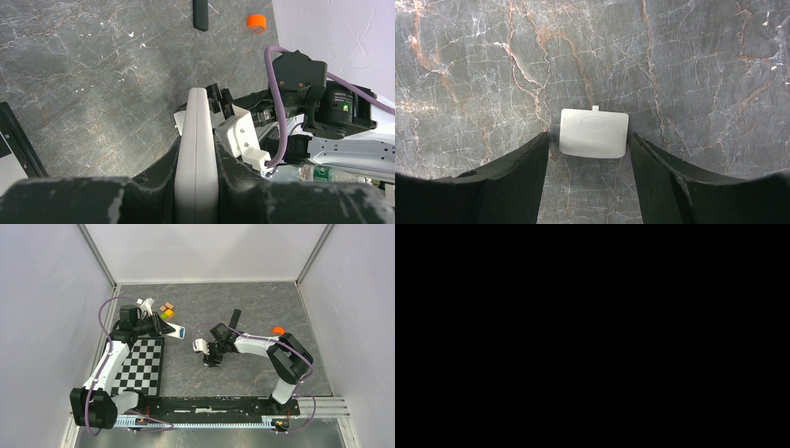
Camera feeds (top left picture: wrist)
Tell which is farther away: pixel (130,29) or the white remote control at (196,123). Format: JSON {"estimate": "pixel (130,29)"}
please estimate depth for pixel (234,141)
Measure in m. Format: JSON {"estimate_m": 0.243}
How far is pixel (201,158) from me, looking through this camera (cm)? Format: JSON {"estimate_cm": 8.6}
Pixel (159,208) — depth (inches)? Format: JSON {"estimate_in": 2.1}
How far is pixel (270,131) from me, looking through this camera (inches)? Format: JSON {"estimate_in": 26.8}
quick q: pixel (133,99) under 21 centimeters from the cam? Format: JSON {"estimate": false}
